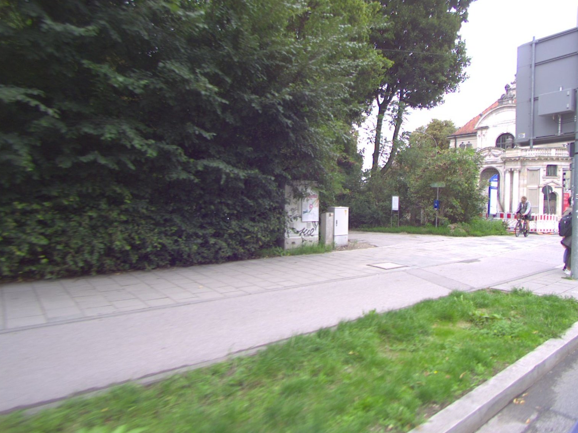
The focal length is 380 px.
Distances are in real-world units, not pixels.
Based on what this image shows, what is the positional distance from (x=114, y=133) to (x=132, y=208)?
62.6 inches

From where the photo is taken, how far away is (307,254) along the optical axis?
31.7 ft

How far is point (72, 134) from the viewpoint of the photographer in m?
6.84

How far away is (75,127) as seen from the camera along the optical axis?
607cm

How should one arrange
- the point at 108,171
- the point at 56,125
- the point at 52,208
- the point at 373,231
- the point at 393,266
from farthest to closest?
1. the point at 373,231
2. the point at 393,266
3. the point at 108,171
4. the point at 52,208
5. the point at 56,125

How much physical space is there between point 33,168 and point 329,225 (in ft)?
24.0

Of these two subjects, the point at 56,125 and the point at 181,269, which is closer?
the point at 56,125

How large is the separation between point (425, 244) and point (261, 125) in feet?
22.0

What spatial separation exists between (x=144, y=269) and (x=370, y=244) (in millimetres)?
7454

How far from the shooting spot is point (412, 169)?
20054 millimetres

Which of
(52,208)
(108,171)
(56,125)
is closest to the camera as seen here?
(56,125)

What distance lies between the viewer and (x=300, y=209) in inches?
409

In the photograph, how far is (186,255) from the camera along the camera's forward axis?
7.94 m

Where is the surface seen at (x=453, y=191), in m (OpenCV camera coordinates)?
(7.83, -1.14, 17.57)

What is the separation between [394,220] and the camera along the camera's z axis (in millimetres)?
19076

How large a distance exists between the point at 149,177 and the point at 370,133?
16801 millimetres

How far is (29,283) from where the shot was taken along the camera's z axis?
19.3 ft

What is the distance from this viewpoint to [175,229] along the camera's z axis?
25.1 ft

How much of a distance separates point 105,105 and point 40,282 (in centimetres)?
299

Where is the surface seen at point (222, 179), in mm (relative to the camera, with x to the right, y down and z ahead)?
(-1356, -736, 7809)

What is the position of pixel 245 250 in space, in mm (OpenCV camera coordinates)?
(-984, 728, 8619)

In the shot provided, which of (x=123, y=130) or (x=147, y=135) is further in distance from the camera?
(x=147, y=135)

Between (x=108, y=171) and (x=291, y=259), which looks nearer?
(x=108, y=171)
